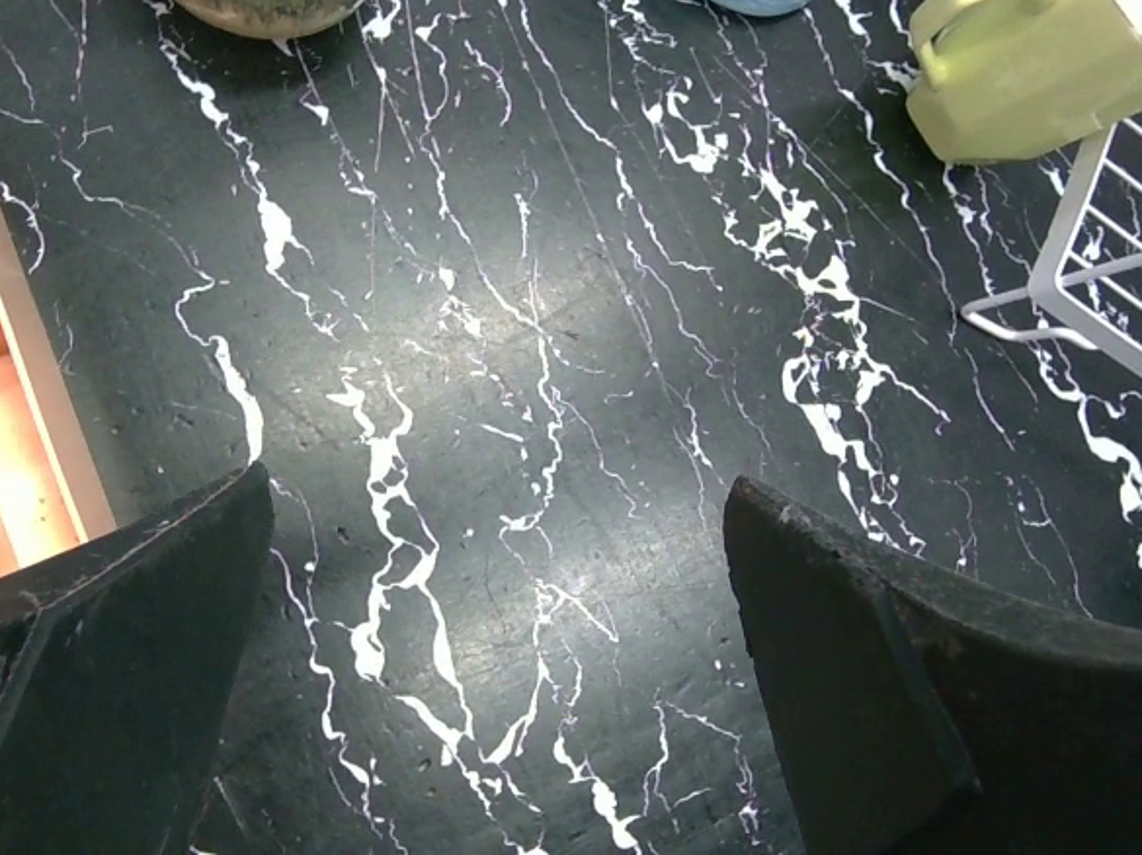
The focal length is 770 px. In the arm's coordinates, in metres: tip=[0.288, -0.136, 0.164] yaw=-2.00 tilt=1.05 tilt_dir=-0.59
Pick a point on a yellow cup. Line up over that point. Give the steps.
Yellow cup: at (1027, 43)
Spot straight below the gripper: (394, 499)
Error right in the picture ≈ 0.229 m
Error up in the picture ≈ 0.176 m
Picture right, in the arm's axes = (cos(yaw), sin(yaw)) = (cos(-2.00), sin(-2.00)) = (-0.416, -0.909)
Picture up, in the arm's axes = (-sin(yaw), cos(yaw)) = (0.909, -0.416)
Move = error right × picture right + error up × picture up = 0.229 × (-0.416, -0.909) + 0.176 × (0.909, -0.416) = (0.065, -0.281) m
Target = tip + move = (0.288, -0.136) + (0.065, -0.281) = (0.353, -0.417) m
Length of the move = √(0.065² + (-0.281)²) = 0.288 m
Lined up before moving (within 0.02 m)? 0.288 ≥ 0.02, so no
